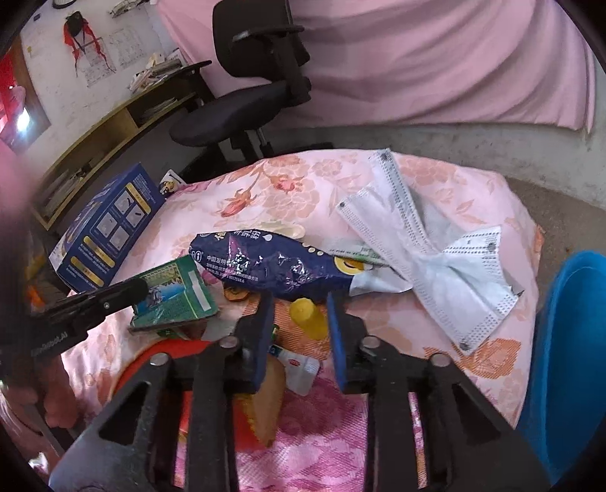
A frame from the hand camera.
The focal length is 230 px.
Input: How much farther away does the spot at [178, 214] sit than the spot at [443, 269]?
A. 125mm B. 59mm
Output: A
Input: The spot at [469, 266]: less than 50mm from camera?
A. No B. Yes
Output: A
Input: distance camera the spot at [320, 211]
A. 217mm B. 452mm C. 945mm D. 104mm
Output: A
